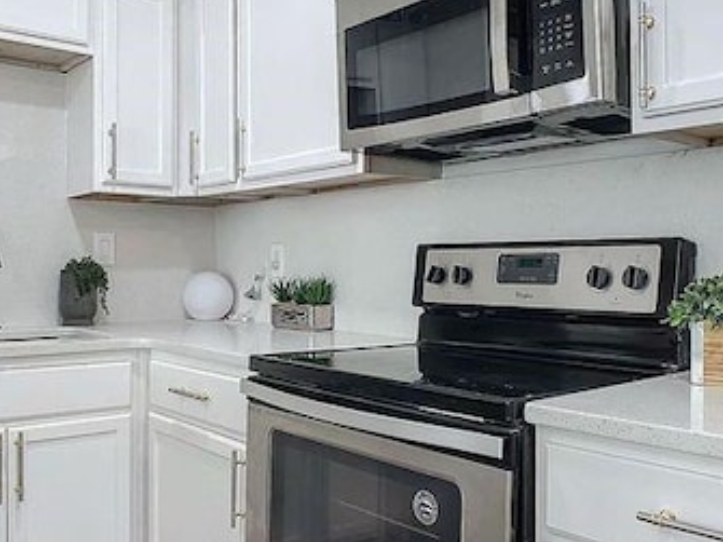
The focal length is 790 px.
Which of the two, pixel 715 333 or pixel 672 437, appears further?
pixel 715 333

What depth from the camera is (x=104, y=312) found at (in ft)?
9.88

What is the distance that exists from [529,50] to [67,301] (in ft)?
6.39

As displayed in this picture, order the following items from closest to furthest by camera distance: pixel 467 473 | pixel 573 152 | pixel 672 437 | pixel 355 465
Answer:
pixel 672 437
pixel 467 473
pixel 355 465
pixel 573 152

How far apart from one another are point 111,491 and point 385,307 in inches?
39.1

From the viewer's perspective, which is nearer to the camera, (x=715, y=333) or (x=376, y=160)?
(x=715, y=333)

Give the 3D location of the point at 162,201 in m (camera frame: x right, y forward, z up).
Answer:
(-0.77, 3.06, 0.27)

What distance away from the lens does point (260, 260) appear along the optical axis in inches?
119

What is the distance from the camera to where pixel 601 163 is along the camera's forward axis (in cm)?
190

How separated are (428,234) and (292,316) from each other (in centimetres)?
60

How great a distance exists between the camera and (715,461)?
1.06m

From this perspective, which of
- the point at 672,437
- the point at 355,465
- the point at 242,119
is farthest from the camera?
the point at 242,119

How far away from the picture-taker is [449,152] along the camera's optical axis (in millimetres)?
2116

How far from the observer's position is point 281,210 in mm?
2906

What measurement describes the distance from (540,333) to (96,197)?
70.3 inches

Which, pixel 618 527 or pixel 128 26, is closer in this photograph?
pixel 618 527

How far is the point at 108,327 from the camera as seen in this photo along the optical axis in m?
2.91

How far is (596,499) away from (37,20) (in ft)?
7.39

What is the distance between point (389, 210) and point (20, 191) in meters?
1.35

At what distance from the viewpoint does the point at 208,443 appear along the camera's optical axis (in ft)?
6.92

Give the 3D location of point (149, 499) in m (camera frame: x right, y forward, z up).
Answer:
(-0.64, 2.40, -0.69)

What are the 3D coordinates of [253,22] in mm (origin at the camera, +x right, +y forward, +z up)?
(-337, 2459, 774)

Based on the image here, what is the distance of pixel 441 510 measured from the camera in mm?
1387
